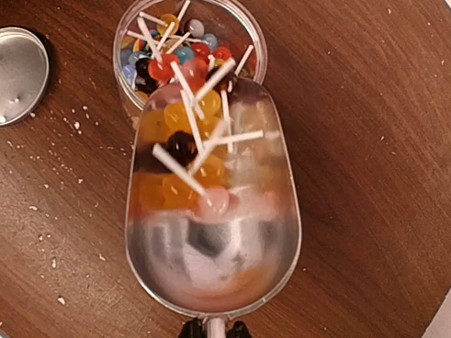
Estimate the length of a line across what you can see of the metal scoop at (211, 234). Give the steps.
Physical size: about 5.9 cm
Opposite edges: (126, 241), (300, 227)
Apparent size = sqrt((300 - 126)^2 + (241 - 227)^2) = 175 px
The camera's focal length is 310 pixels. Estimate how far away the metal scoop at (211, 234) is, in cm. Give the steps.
Depth = focal length * physical size / apparent size = 310 * 5.9 / 175 = 10.5 cm
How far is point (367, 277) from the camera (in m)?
0.29
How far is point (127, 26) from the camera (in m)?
0.16
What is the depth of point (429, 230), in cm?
31.4
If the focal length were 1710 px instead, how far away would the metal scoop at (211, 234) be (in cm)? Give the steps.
Depth = focal length * physical size / apparent size = 1710 * 5.9 / 175 = 57.7 cm
